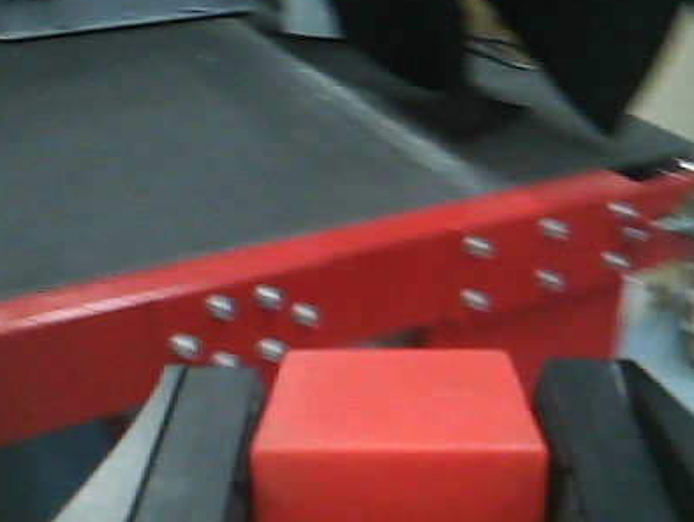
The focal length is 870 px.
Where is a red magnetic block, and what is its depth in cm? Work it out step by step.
Position in the image: (398, 459)
Edges: (254, 492), (545, 492)
Size in the image = 545 − 254 = 291 px
Real size ≈ 3.1 cm
Distance from the camera = focal length × real size ÷ size in the image = 870 × 3.1 ÷ 291 = 9.3 cm
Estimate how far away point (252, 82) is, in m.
1.128
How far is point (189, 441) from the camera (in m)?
0.094
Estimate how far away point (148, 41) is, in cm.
126.5
